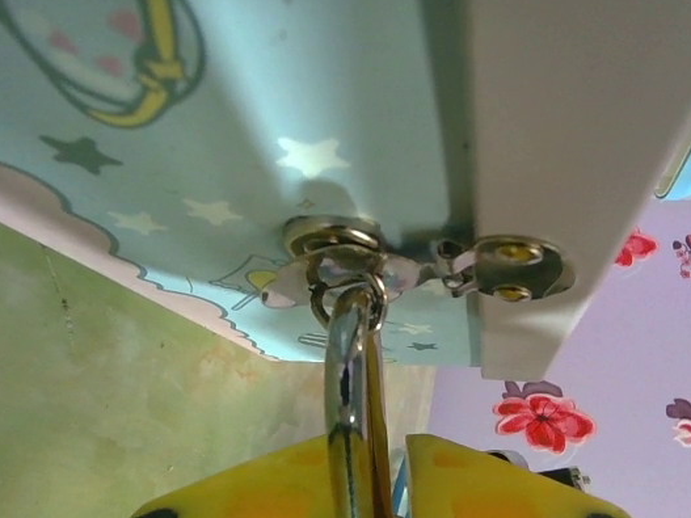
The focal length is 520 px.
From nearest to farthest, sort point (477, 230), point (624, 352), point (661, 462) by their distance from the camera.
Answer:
point (477, 230)
point (661, 462)
point (624, 352)

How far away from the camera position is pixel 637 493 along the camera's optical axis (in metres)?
0.567

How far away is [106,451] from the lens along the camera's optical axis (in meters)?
0.105

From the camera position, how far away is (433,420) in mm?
655

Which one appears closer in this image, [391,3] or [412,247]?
[391,3]

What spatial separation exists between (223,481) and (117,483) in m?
0.051

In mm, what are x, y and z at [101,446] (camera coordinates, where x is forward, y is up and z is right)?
(103, -37, -48)

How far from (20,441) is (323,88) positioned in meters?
0.079

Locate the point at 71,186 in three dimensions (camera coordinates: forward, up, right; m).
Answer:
(0.066, 0.009, -0.034)

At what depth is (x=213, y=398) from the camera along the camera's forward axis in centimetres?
14.2

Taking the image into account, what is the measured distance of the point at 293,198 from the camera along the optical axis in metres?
0.061

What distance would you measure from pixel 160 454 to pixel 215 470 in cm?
2.9

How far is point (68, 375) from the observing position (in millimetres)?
94

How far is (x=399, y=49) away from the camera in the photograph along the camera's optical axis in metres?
0.042

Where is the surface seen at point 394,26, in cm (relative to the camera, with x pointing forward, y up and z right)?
(4.0, 1.8, 0.4)

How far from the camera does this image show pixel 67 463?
0.096m

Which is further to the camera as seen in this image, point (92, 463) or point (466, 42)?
point (92, 463)

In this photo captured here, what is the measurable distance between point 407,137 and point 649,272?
75.7 cm

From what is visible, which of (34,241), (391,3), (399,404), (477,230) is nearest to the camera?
(391,3)

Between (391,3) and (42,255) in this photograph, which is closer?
(391,3)

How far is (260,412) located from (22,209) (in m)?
0.113

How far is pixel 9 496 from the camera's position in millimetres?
85
